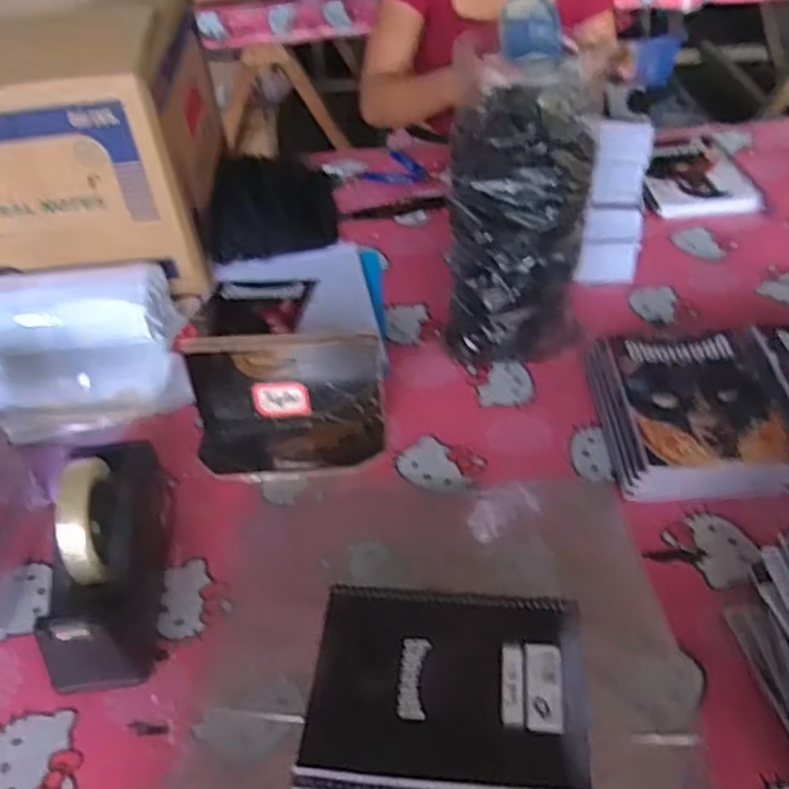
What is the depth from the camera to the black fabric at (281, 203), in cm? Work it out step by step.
Edges: (210, 209), (337, 209)
Real span across the view ≈ 18.8 cm
Span in pixels = 337 - 210 = 127 px
Focal length ≈ 770 px
Depth = focal length * real span / span in pixels = 770 * 18.8 / 127 = 114.0 cm
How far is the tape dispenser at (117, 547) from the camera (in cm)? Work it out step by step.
Edges: (119, 442), (90, 690)
Real span across the view ≈ 21.1 cm
Span in pixels = sqrt((119 - 90)^2 + (690 - 442)^2) = 250 px
Depth = focal length * real span / span in pixels = 770 * 21.1 / 250 = 65.0 cm
